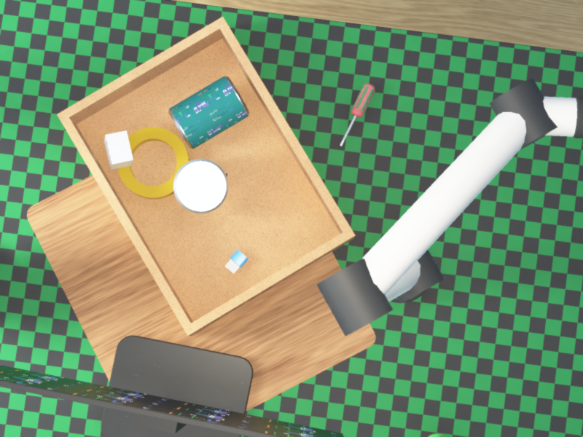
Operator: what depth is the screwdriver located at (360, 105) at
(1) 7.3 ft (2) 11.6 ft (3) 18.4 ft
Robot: 1
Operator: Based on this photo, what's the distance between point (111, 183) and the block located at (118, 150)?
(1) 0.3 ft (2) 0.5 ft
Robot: 1
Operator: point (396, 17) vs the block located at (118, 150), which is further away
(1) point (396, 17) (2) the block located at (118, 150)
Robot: 1
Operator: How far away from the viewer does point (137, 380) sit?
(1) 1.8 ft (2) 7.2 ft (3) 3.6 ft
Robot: 2
